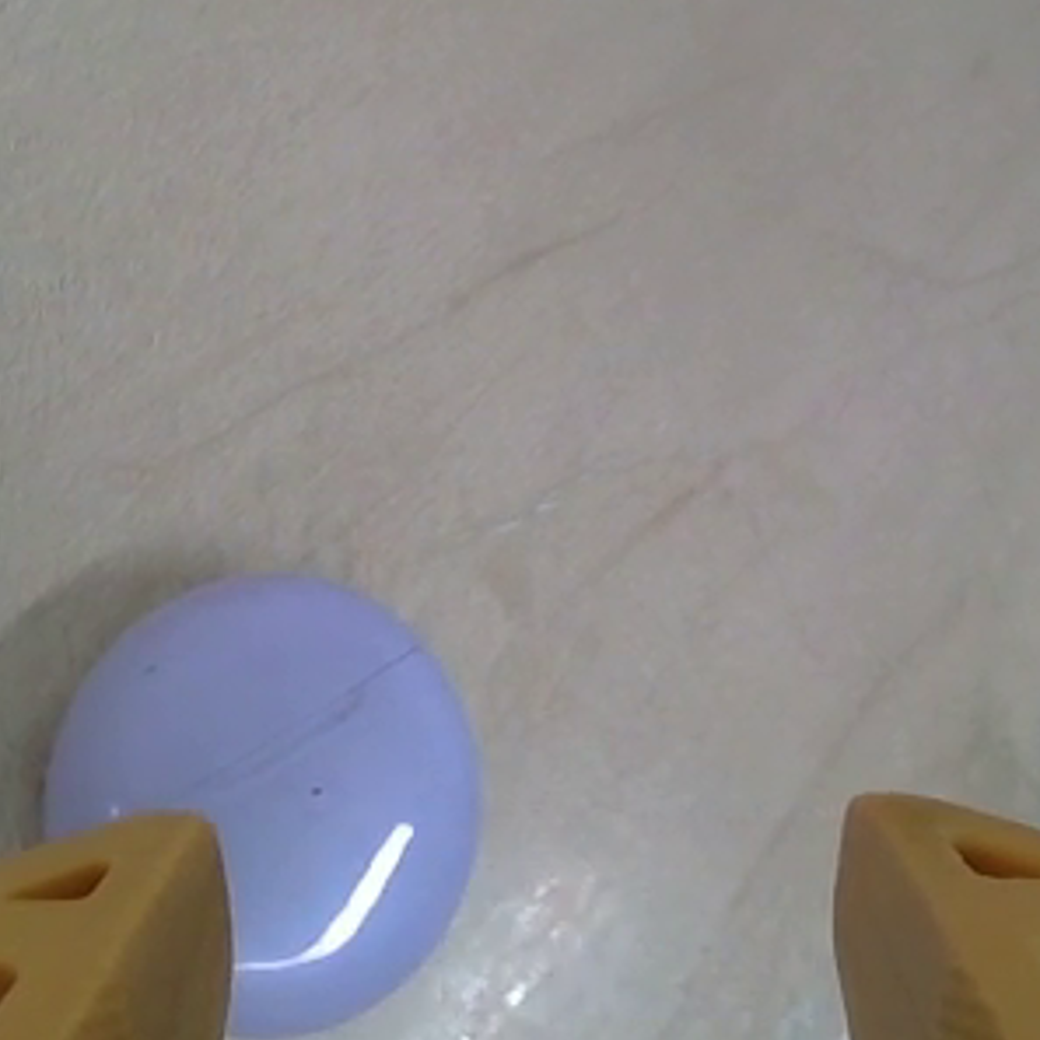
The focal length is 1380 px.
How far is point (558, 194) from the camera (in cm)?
22.2
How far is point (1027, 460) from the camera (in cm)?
26.7
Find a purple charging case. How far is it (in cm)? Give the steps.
Pixel: (264, 796)
Endpoints: (131, 630), (432, 947)
Apparent size = √((432 − 131)² + (947 − 630)²) = 437 px
Real size ≈ 4.8 cm
Depth = focal length × real size ÷ apparent size = 1380 × 4.8 ÷ 437 = 15.2 cm
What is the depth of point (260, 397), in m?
0.182
